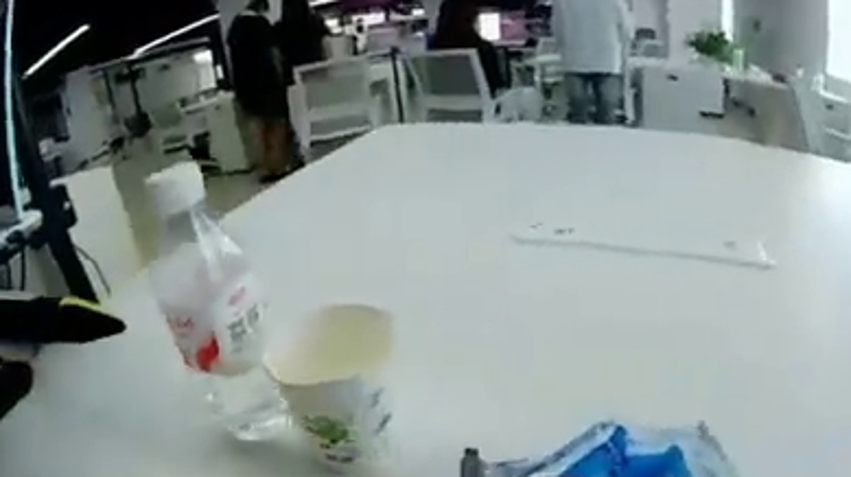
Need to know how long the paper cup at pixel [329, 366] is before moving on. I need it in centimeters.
9.0
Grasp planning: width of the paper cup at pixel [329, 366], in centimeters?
5.1
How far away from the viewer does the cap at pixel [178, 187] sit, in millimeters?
210
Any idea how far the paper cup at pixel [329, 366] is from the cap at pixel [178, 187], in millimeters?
122
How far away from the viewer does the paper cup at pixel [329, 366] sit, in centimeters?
22.9
